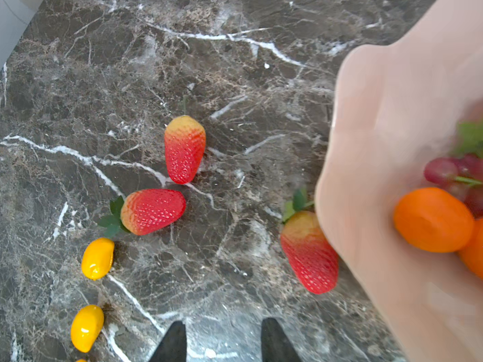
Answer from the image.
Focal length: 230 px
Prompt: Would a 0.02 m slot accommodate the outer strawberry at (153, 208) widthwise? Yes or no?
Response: no

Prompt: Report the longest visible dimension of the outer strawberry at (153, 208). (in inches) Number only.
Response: 2.3

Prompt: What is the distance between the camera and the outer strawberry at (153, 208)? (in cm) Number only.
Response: 20.7

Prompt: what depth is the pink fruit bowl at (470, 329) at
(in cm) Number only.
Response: 14.3

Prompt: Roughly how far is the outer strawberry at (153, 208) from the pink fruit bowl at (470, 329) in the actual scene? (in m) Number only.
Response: 0.238

